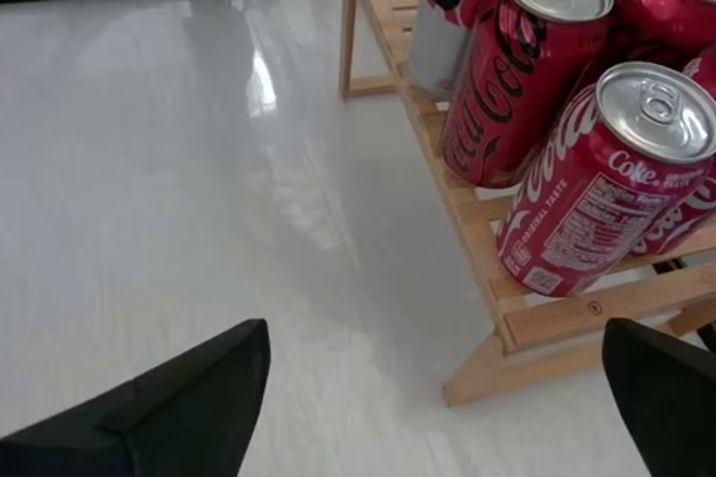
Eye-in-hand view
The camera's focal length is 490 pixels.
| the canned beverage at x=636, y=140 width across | 0.059 m |
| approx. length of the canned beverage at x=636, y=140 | 0.125 m |
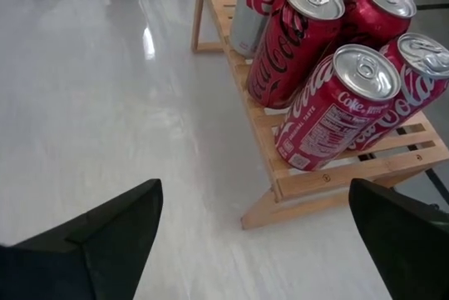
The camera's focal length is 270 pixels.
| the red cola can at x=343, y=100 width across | 0.059 m |
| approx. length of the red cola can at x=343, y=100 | 0.125 m |
